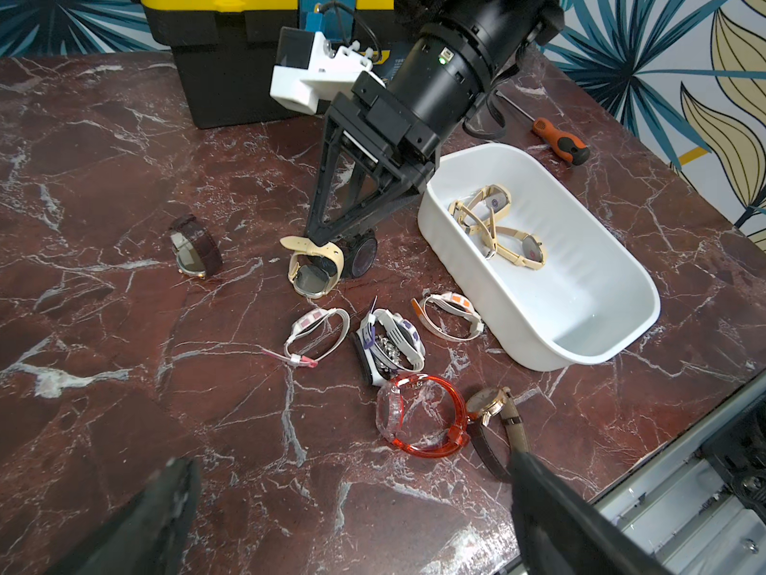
Q1. In this picture, the white storage box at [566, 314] is left of the gripper or right?
A1. right

Q2. how far ahead along the gripper direction is the white storage box
I need it in millimeters.
A2. 248 millimetres

